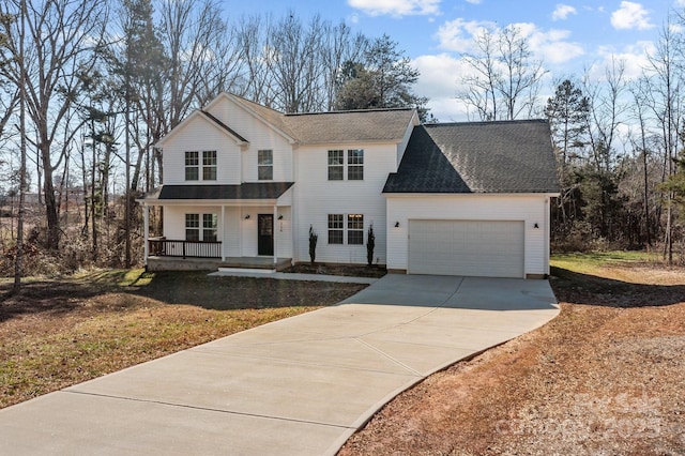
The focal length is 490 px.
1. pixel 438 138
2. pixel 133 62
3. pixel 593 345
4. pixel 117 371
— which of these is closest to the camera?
pixel 117 371

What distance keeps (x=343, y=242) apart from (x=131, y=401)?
15.0 metres

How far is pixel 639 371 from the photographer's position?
6.44 metres

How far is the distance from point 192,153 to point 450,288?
1292 centimetres

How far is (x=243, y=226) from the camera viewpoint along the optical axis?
21.3 metres

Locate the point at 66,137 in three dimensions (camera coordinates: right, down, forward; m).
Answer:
(-18.04, -5.92, 31.95)

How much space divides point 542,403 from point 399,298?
26.4 feet

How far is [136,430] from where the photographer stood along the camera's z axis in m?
4.97

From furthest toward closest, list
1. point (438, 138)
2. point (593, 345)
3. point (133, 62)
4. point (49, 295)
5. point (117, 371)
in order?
point (133, 62)
point (438, 138)
point (49, 295)
point (593, 345)
point (117, 371)

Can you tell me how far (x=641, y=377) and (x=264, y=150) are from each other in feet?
56.4

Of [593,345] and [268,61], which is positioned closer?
[593,345]

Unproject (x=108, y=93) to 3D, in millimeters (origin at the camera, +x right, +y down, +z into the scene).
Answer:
(-13292, -7635, 27750)

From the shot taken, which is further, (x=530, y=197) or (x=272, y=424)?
(x=530, y=197)

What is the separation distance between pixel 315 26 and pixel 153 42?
48.9 feet

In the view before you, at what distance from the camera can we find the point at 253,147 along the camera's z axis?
21.1m

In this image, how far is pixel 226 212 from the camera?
69.5 ft

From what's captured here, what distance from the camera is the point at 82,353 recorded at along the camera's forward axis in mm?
8086

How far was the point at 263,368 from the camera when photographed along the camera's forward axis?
7.08 meters

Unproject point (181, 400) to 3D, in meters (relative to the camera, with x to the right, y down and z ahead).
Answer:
(-1.91, 2.05, 5.79)

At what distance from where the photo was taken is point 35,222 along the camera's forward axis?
30234 mm

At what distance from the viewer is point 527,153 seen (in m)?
19.8

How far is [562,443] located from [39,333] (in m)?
10.4
